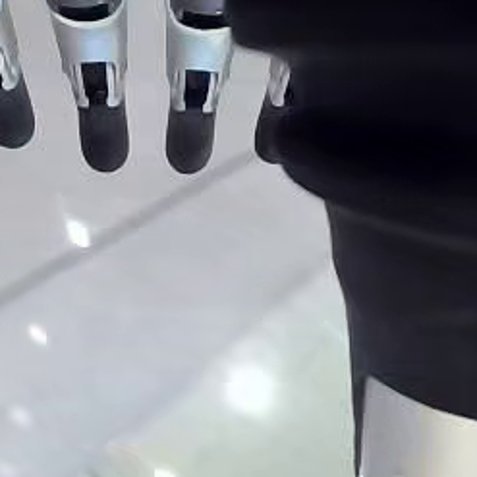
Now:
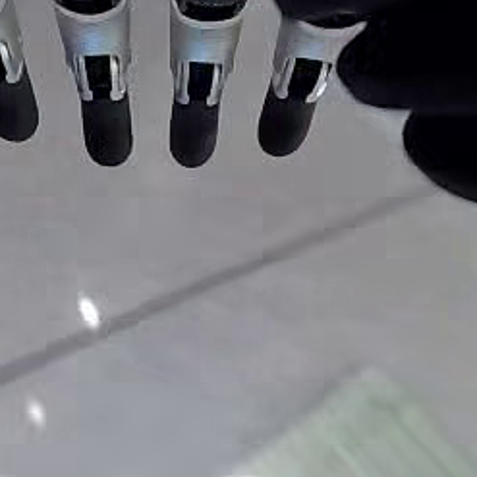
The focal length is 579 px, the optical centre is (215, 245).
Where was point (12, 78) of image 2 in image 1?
on the gripper
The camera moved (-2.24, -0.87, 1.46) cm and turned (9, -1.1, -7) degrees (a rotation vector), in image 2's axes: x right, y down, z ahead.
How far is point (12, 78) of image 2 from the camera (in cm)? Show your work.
Same point in image 1: it moves with the camera, so can't triangulate
Estimated depth: about 16.2 cm
